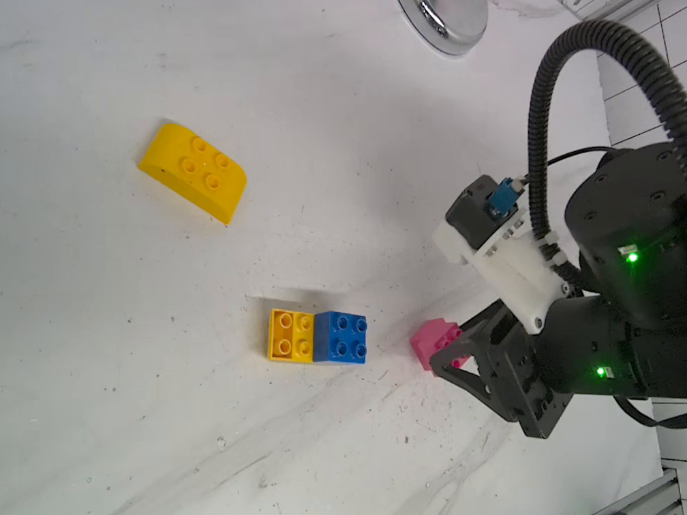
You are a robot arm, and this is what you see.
Q1. Compared with the yellow lego brick located at x=180, y=159, which side edge of the frame is the blue brick located at x=339, y=330 farther from, left or right?
A1. left

Q2. Would a block dropped immediately to the image-left of the blue brick located at x=339, y=330 crowd the space between the blue brick located at x=339, y=330 and the yellow lego brick located at x=180, y=159?
A2. yes

Q3. Sweeping upward from the bottom border of the picture, would the blue brick located at x=339, y=330 be reached before the yellow lego brick located at x=180, y=159?
A3. yes

